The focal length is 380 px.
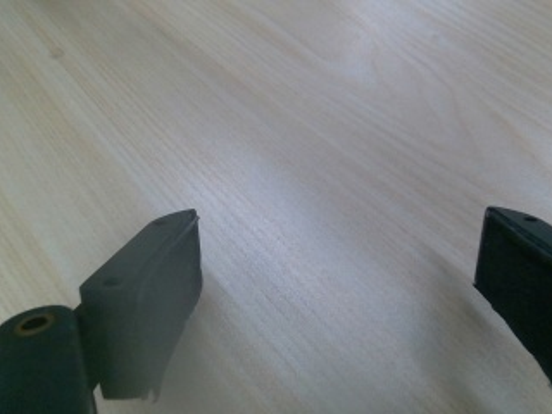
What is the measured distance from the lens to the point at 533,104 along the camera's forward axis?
0.141 metres

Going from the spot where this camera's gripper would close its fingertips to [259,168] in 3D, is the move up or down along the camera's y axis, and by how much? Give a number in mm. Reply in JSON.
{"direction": "up", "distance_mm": 20}

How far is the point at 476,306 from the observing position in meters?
0.105

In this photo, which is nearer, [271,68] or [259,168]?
[259,168]

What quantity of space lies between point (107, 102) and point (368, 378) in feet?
0.434

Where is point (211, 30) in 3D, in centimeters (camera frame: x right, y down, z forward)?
(-2.8, -7.8, 16.7)

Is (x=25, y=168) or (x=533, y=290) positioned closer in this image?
(x=533, y=290)

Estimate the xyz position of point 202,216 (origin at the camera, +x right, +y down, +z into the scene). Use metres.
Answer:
(-0.023, 0.003, 0.122)

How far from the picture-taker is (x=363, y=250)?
0.115 m

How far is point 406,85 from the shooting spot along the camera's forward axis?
0.485 ft

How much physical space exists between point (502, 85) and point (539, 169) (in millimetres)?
42

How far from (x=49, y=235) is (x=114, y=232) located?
0.77 inches

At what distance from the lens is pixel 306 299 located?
0.355ft

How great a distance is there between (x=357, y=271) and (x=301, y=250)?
18 mm

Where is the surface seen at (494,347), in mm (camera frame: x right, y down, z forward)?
(61, 39, 99)

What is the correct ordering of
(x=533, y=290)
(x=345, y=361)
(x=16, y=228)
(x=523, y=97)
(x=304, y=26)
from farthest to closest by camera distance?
(x=304, y=26) > (x=523, y=97) > (x=16, y=228) > (x=345, y=361) > (x=533, y=290)

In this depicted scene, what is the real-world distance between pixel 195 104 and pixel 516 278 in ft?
0.396

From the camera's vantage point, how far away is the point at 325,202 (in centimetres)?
12.3

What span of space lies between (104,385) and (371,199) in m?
0.090

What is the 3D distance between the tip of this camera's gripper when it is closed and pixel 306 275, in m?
0.016

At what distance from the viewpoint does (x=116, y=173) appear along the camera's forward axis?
0.432ft

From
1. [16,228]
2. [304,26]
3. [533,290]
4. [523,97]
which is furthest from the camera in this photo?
[304,26]

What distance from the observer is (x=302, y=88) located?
14.8cm

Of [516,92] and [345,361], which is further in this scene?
[516,92]

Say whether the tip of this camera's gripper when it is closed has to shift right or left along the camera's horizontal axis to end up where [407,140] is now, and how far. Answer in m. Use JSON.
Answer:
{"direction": "right", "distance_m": 0.031}

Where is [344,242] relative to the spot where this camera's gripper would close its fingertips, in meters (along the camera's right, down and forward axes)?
(0.003, 0.005, 0.005)

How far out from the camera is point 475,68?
152mm
